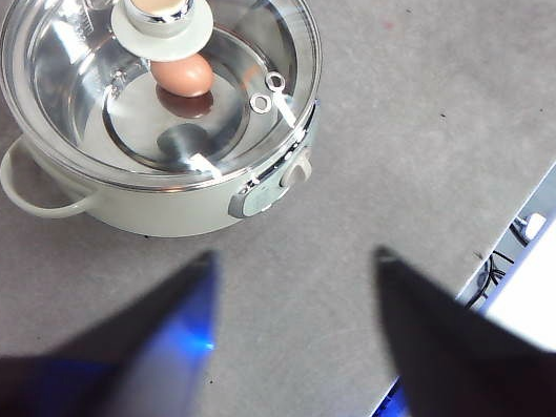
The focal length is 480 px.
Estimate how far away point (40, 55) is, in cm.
37.0
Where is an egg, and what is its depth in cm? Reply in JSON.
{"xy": [183, 75], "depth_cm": 39.2}
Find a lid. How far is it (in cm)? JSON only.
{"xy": [78, 70], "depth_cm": 42.0}
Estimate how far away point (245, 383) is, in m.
0.412
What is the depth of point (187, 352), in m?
0.104
